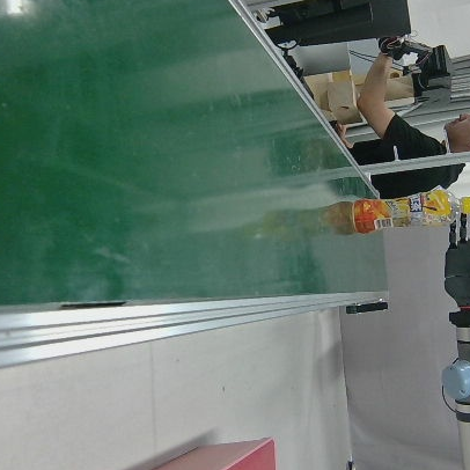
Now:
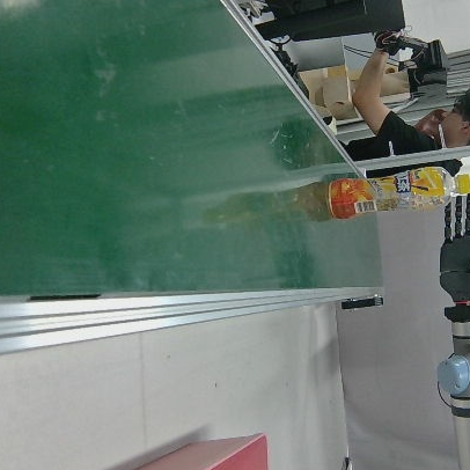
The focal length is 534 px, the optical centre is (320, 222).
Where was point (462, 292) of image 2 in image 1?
[467, 297]
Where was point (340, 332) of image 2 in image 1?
[344, 336]
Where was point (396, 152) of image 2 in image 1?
[401, 156]
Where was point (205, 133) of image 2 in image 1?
[222, 141]
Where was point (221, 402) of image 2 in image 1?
[228, 406]
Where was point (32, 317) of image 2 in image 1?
[59, 326]
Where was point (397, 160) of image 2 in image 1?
[402, 164]
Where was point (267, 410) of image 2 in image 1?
[273, 414]
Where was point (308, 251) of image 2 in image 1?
[317, 257]
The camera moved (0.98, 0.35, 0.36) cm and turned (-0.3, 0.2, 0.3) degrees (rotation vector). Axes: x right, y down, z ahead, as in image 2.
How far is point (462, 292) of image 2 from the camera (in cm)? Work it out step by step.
Match in image 1: (467, 297)
Lens distortion: small
With the camera's turn undone = (467, 297) rotated by (0.3, -0.2, -0.3) degrees = (465, 293)
Shift in x = 465 − 462 = 3 px, too small to triangulate
Estimated depth ≈ 136.9 cm
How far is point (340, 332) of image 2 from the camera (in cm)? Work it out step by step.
Match in image 1: (344, 336)
Lens distortion: small
With the camera's turn undone = (344, 336) rotated by (0.3, -0.2, -0.3) degrees = (343, 333)
Shift in x = 343 − 340 = 3 px, too small to triangulate
Estimated depth ≈ 180.9 cm
